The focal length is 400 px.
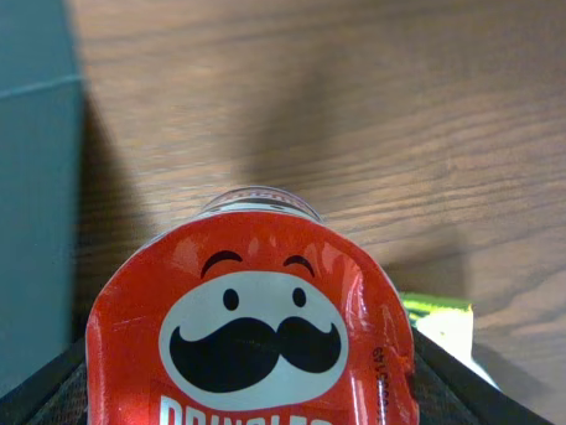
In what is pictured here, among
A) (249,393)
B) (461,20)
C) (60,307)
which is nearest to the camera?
(249,393)

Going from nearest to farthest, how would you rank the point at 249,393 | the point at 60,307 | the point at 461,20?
the point at 249,393
the point at 60,307
the point at 461,20

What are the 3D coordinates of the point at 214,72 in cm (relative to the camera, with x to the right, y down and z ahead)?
(-4.1, -8.3, 23.6)

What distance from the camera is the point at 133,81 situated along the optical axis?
0.776 ft

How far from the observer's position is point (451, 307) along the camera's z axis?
0.211m

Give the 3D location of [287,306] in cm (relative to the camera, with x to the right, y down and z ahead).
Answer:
(0.1, 1.7, 7.2)

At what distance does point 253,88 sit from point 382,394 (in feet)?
0.651

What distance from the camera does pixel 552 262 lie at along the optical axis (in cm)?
24.3

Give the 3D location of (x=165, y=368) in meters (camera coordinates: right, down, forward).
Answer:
(-0.020, 0.027, 0.067)

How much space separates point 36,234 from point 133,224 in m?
0.058

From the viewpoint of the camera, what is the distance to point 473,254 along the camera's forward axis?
24.3cm

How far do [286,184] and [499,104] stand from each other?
0.127 m

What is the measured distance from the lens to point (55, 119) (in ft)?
0.743

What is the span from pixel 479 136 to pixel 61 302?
0.240 meters

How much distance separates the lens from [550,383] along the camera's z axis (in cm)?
24.9

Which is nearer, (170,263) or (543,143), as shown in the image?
(170,263)

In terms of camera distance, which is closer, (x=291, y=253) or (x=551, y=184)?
(x=291, y=253)

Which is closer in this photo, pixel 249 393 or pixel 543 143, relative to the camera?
pixel 249 393

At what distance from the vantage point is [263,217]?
0.074 m

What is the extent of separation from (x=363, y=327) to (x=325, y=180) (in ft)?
0.567

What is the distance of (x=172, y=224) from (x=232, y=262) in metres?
0.181

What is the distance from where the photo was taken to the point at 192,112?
0.780 ft

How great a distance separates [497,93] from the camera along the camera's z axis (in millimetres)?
235
